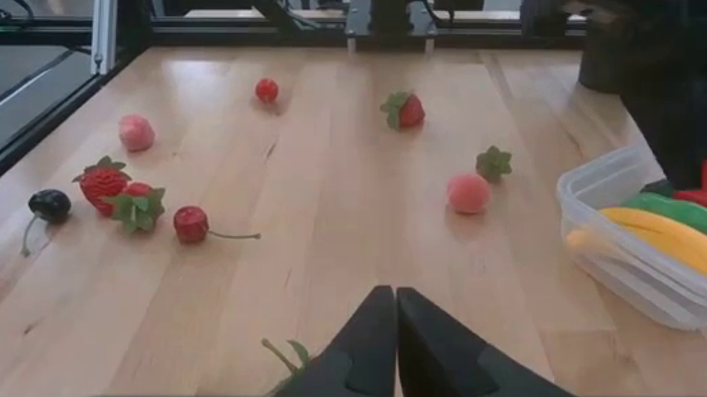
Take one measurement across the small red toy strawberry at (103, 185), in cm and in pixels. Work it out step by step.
Actual size: about 3.8 cm
Opposite edges: (89, 200), (124, 165)
Apparent size = sqrt((124 - 89)^2 + (200 - 165)^2) = 49 px
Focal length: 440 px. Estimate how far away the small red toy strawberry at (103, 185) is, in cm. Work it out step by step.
Distance = focal length * actual size / apparent size = 440 * 3.8 / 49 = 34.1 cm
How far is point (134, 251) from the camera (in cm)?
31.0
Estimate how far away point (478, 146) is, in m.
0.417
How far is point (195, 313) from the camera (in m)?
0.268
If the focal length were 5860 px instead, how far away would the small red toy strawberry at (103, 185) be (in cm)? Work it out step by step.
Distance = focal length * actual size / apparent size = 5860 * 3.8 / 49 = 454.4 cm
